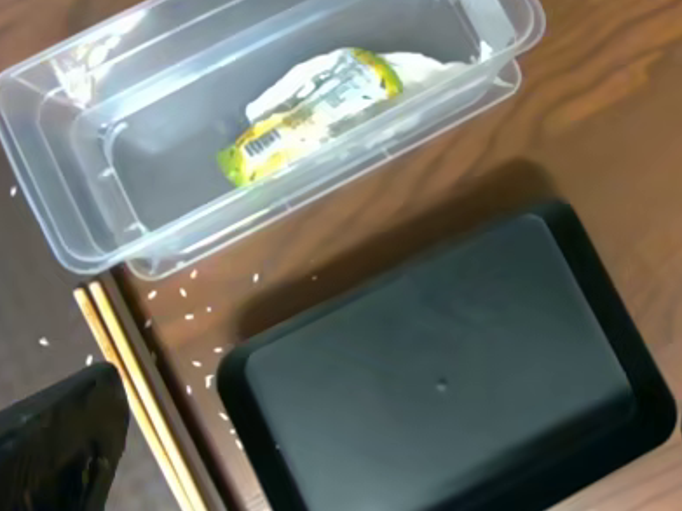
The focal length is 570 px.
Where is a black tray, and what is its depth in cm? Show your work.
Position in the image: (456, 393)
Edge pixels: (263, 487), (627, 314)
Size in the image = sqrt((627 - 263)^2 + (487 - 314)^2) = 403 px
Real size: about 27.8 cm
Depth = focal length * real size / size in the image = 570 * 27.8 / 403 = 39.3 cm
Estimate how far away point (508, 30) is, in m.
0.376
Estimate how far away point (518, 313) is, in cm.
41.6
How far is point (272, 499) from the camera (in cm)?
37.9
